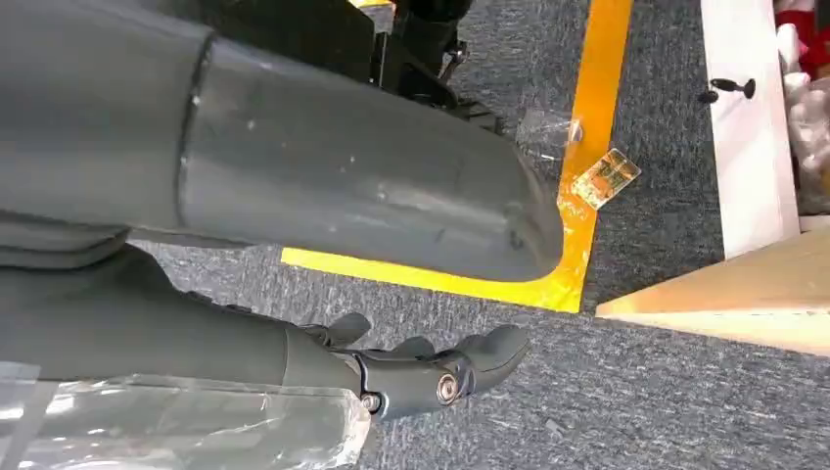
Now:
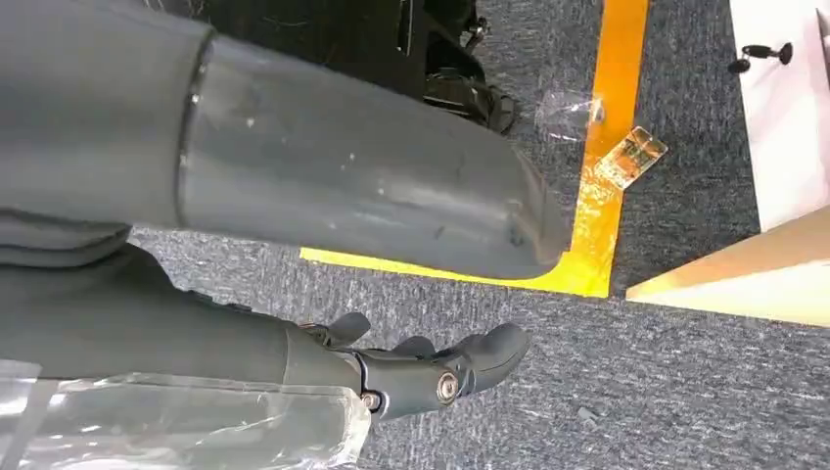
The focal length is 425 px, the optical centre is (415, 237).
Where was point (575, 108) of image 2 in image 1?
[554, 127]
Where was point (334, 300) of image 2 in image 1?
[313, 305]
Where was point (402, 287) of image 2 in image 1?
[381, 295]
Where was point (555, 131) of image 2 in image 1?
[535, 149]
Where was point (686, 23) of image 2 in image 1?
[662, 52]
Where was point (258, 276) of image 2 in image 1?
[239, 279]
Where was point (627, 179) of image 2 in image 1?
[601, 199]
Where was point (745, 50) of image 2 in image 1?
[713, 82]
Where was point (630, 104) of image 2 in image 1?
[607, 126]
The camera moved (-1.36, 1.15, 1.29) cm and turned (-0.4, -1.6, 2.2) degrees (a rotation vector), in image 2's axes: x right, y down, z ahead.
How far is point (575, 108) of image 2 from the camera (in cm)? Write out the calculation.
In image 1: (554, 127)
Lens distortion: small
With the camera's turn undone = (554, 127) rotated by (0.4, 1.6, -2.2) degrees = (563, 117)
Parallax in x = 563 - 575 = -12 px
Pixels from centre = 563 - 415 = 148 px
Depth = (focal length × move right - pixels from centre × move ahead) / parallax = (425 × (-1.36) - 148 × 1.29) / (-12) = (-578 - 190.92) / (-12) = -768.92 / (-12) = 64.1 cm
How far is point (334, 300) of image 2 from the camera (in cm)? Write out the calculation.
In image 1: (313, 305)
Lens distortion: small
With the camera's turn undone = (313, 305) rotated by (0.4, 1.6, -2.2) degrees = (328, 305)
Parallax in x = 328 - 334 = -6 px, too small to triangulate
Estimated depth ≈ 77.5 cm
